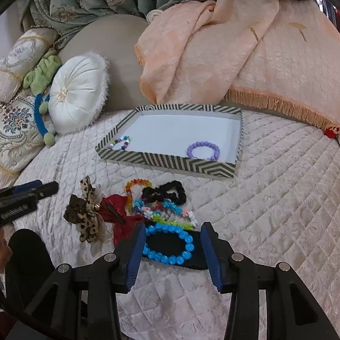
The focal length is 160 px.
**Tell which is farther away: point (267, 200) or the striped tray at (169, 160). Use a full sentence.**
Comparing point (267, 200) with the striped tray at (169, 160), the object at greater depth is the striped tray at (169, 160).

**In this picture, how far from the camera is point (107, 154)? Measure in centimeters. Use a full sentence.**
Looking through the camera, point (107, 154) is about 37.0 centimeters away.

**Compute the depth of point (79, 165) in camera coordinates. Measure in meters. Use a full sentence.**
The range from the camera to point (79, 165) is 0.407 meters.

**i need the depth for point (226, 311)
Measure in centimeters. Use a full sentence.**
Point (226, 311) lies at roughly 12.6 centimeters from the camera.

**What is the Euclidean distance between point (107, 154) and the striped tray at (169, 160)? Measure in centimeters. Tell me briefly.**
Straight-line distance, point (107, 154) to the striped tray at (169, 160): 16.7 centimeters.

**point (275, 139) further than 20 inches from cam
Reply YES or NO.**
NO

